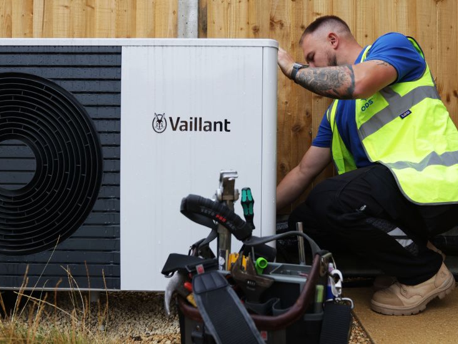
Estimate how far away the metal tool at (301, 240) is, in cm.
124.3
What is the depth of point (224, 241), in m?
1.179
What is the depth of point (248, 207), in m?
1.203
